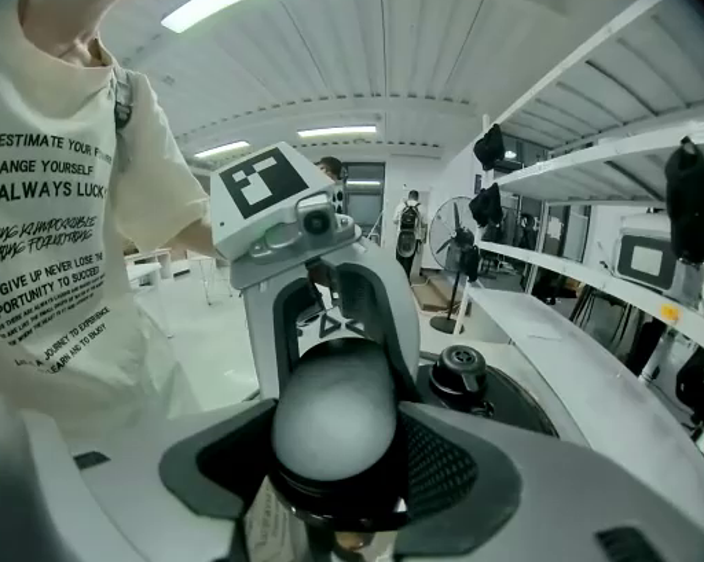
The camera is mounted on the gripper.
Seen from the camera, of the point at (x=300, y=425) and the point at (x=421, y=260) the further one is the point at (x=421, y=260).
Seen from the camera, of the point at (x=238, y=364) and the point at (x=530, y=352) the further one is the point at (x=238, y=364).
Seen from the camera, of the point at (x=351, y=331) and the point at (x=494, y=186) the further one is the point at (x=351, y=331).
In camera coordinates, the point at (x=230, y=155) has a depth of 14.5 ft.
